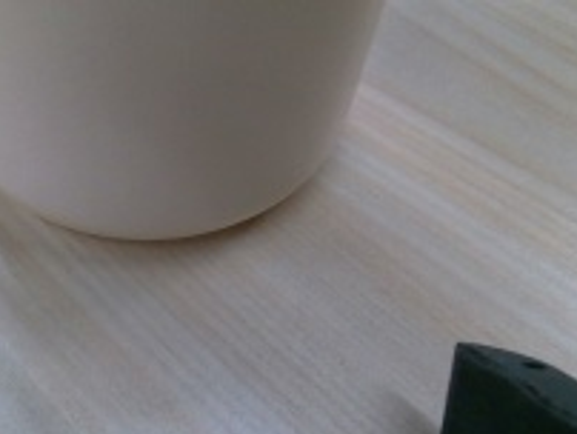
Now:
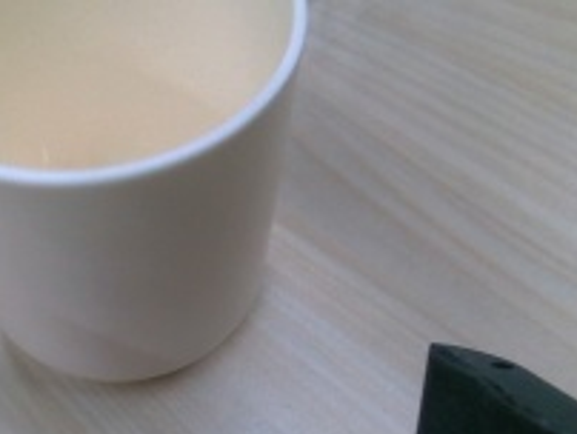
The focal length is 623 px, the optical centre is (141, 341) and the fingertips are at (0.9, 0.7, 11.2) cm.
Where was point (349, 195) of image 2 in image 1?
[445, 52]
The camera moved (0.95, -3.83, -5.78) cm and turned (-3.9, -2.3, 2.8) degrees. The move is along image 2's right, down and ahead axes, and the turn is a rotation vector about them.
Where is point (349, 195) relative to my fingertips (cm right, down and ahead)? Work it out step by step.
Match in image 1: (445, 52)
Lens distortion: small
With the camera's turn undone = (445, 52) rotated by (3.9, 2.3, -2.8) degrees = (472, -24)
Shift in y = -24 - 195 = -219 px
Pixels from centre = -24 - 341 = -365 px
Depth = (focal length × move down - pixels from centre × move ahead) / shift = (623 × (-3.83) - (-365) × (-5.78)) / (-219) = (-2386.09 - 2109.7) / (-219) = -4495.79 / (-219) = 20.5 cm
Right of the camera = (x - centre x) × depth / focal length = (349 - 141) × 20.5 / 623 = 6.8 cm
Down from the camera = (y - centre y) × depth / focal length = (195 - 341) × 20.5 / 623 = -4.8 cm
Offset = (right, down, depth) - fingertips = (6.8, -4.8, 20.5) - (0.9, 0.7, 11.2) = (5.9, -5.5, 9.3) cm
Between the fingers? no
